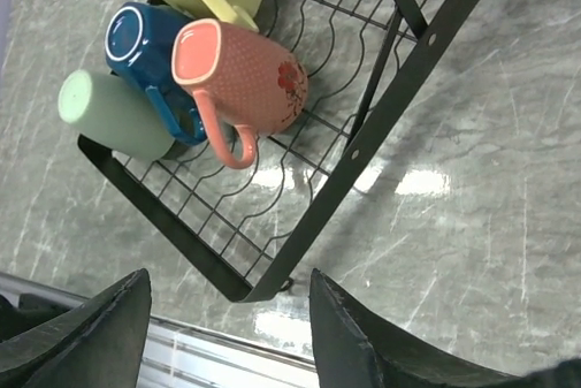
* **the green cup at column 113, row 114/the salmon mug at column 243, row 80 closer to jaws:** The salmon mug.
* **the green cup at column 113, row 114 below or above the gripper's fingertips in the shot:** Above.
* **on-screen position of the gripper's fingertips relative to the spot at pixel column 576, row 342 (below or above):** Above.
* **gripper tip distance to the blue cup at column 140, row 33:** 0.289 m.
